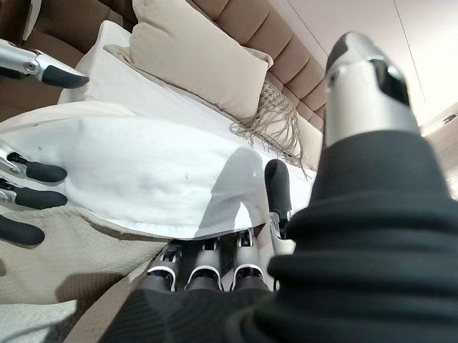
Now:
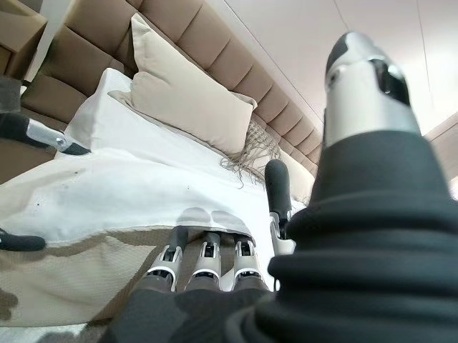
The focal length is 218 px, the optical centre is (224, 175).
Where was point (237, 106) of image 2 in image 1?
[250, 64]
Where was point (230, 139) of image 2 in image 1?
[241, 102]
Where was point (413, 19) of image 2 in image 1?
out of view
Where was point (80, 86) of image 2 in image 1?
[76, 42]
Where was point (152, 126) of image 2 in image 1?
[154, 85]
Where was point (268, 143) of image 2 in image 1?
[283, 107]
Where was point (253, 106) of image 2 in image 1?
[269, 64]
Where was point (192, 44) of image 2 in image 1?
out of view
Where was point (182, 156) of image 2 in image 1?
[187, 119]
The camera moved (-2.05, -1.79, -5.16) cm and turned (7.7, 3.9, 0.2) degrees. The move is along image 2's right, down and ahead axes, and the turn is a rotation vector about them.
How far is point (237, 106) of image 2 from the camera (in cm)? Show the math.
In image 1: (250, 64)
Lens distortion: small
With the camera's turn undone = (250, 64) rotated by (-7.7, -3.9, -0.2) degrees = (234, 99)
Disparity in y = 99 - 106 = -7 px, too small to triangulate
Depth by eye ~ 110.3 cm
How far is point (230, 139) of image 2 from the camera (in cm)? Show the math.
In image 1: (241, 102)
Lens distortion: small
With the camera's turn undone = (241, 102) rotated by (-7.7, -3.9, -0.2) degrees = (226, 133)
Disparity in y = 133 - 139 = -6 px, too small to triangulate
Depth by eye ~ 102.6 cm
